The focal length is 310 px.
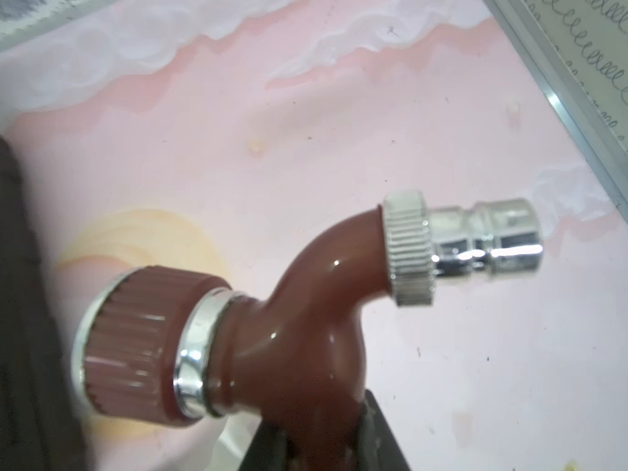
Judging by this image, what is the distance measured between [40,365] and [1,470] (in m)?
0.055

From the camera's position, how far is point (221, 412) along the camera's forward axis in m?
0.076

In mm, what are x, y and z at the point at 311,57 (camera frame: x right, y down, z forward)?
(-2, -140, 260)

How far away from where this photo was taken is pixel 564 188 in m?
0.222

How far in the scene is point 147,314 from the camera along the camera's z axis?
0.244ft

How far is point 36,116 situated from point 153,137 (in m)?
0.111

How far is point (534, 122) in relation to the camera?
23.4 cm

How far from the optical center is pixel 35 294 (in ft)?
0.717

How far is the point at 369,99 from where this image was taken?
248 mm

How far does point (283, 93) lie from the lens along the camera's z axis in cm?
25.5

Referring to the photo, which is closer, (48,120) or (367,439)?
(367,439)

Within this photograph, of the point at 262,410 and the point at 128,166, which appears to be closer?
the point at 262,410

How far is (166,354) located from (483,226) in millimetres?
72

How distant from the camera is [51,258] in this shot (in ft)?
0.799

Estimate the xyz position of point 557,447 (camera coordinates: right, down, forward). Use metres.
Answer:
(0.152, 0.123, 0.191)

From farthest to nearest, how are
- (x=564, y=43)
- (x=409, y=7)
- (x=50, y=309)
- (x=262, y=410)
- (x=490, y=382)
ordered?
(x=564, y=43) → (x=409, y=7) → (x=50, y=309) → (x=490, y=382) → (x=262, y=410)

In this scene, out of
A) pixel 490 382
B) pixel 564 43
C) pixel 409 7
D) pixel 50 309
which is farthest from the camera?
pixel 564 43

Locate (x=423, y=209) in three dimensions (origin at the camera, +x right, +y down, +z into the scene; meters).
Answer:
(0.022, -0.005, 0.062)

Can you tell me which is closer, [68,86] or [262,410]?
[262,410]

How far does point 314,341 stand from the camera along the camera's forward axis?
0.224ft

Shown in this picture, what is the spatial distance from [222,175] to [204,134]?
0.038 metres

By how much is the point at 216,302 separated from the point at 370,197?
0.173 metres

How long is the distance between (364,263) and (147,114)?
269mm
